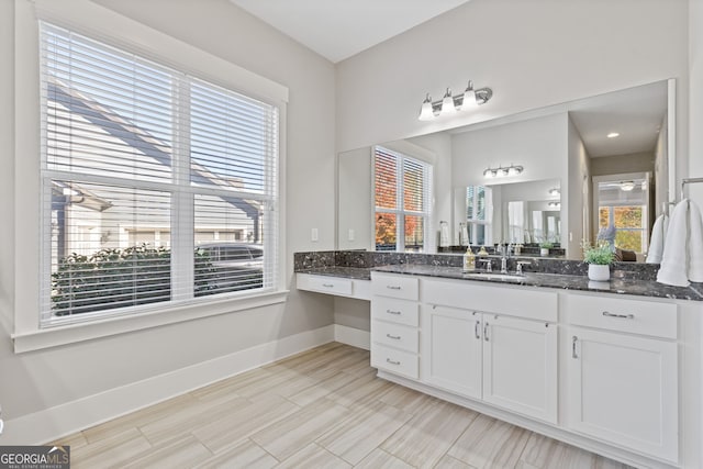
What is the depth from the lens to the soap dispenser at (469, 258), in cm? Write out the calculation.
Opposite edges: (469, 245), (469, 271)
Actual size across the view ≈ 19.8 cm
Size in pixels = 271 - 245 = 26 px
Focal length ≈ 340 px
Distance from the camera = focal length × actual size / size in pixels = 340 × 19.8 / 26 = 258.9 cm
